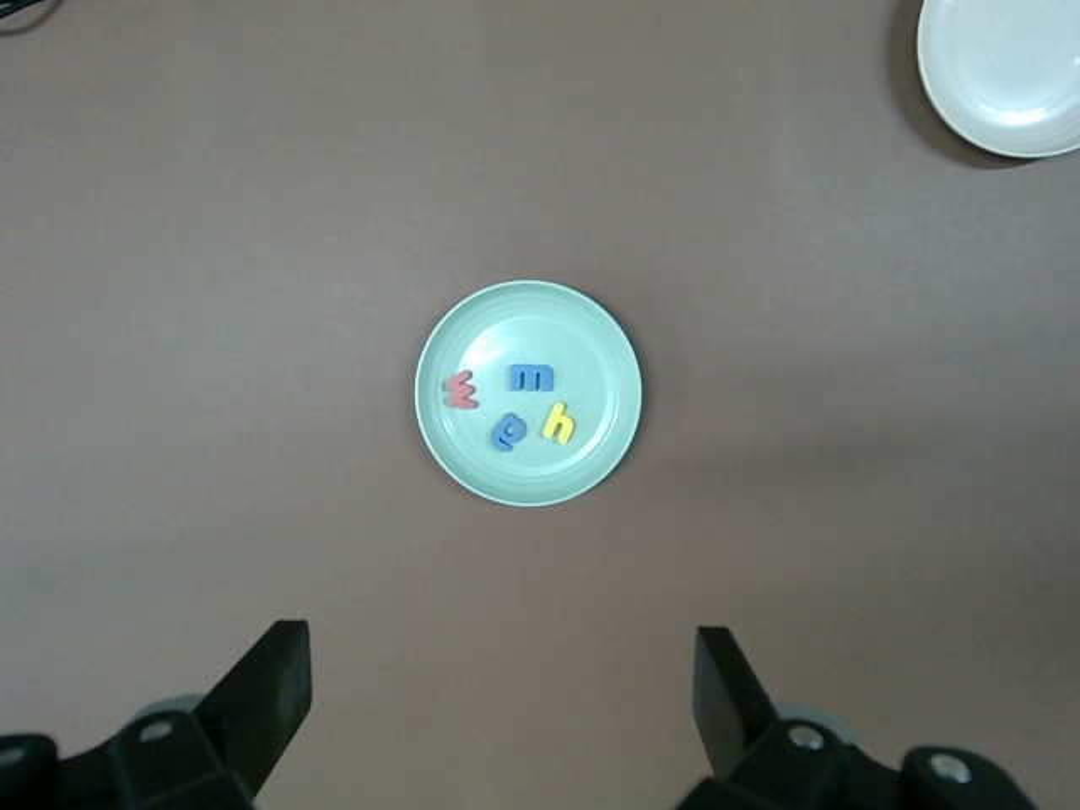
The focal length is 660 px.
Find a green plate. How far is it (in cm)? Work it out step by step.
Position in the image: (527, 394)
Edge pixels: (414, 394), (642, 394)
Span in pixels = 642 − 414 = 228 px
True span ≈ 20.2 cm
Distance = focal length × true span ÷ span in pixels = 660 × 20.2 ÷ 228 = 58.5 cm
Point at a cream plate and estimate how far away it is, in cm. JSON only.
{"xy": [1009, 66], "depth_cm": 54.9}
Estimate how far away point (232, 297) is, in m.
0.602
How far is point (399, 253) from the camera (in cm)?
59.2
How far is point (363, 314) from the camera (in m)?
0.599
